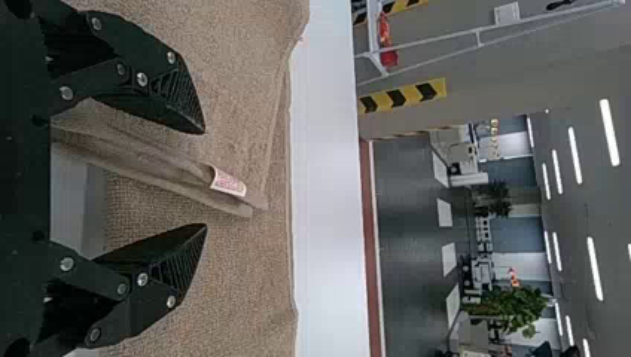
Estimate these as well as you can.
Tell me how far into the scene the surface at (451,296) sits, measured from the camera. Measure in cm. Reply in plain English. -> The distance from the camera to the surface at (451,296) is 653.9 centimetres.
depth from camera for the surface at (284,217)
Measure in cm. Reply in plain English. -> The estimated depth of the surface at (284,217) from the camera is 30.2 centimetres.
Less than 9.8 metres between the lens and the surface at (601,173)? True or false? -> True.
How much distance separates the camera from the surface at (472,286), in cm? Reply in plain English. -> The camera sees the surface at (472,286) at a depth of 849.9 centimetres.
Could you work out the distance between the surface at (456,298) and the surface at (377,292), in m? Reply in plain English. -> The vector from the surface at (456,298) to the surface at (377,292) has a length of 5.055 metres.
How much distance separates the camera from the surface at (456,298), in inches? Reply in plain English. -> From the lens, the surface at (456,298) is about 276.9 inches away.
